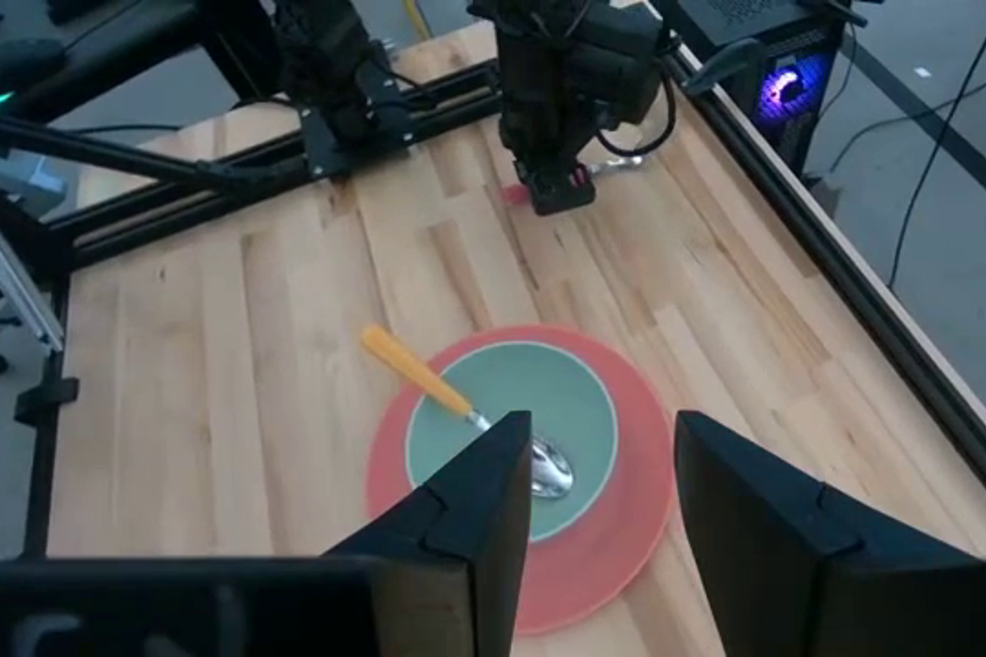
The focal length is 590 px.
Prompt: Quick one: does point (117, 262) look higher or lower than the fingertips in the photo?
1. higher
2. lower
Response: 1.

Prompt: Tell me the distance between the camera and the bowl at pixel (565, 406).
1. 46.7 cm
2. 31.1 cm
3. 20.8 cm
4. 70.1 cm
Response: 1.

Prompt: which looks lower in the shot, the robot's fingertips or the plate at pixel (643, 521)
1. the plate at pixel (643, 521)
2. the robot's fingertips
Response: 1.

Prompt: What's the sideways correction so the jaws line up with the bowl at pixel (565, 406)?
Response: Left by 0.4 cm

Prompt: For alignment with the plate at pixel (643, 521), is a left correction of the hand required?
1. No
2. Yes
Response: 1.

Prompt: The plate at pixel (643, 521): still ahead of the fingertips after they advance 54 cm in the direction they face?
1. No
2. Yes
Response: 1.

